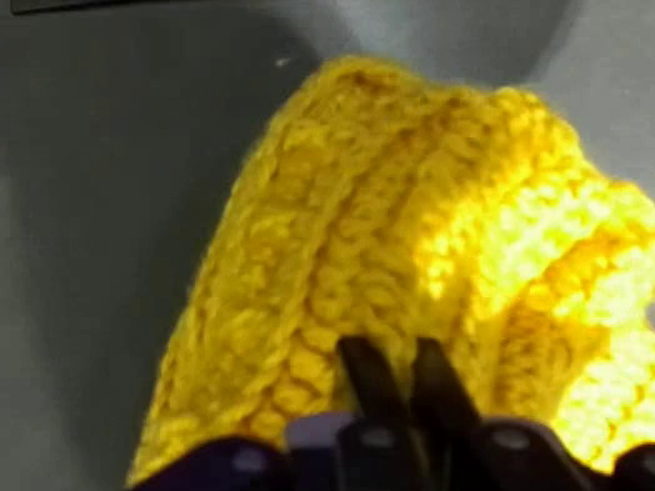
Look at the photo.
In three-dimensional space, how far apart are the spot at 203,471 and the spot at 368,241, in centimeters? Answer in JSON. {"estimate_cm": 8.0}
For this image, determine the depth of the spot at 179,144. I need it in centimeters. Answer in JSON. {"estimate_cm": 29.8}
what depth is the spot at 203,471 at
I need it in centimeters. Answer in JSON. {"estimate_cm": 11.4}
